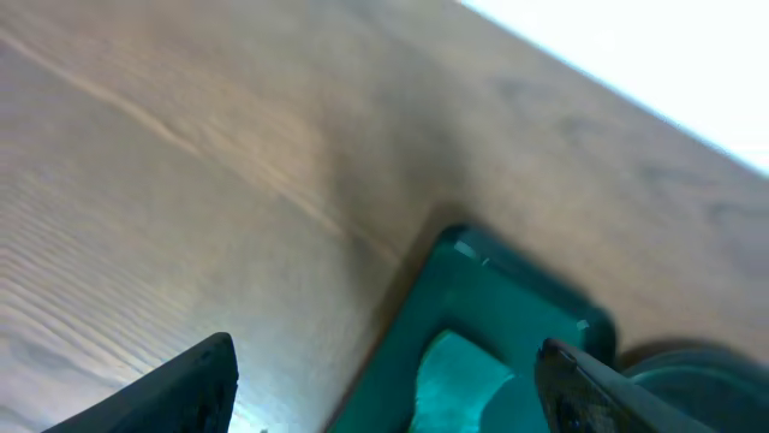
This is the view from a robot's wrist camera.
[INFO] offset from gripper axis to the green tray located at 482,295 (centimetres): right by 9.0, down by 15.7
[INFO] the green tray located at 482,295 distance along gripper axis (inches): 9.0
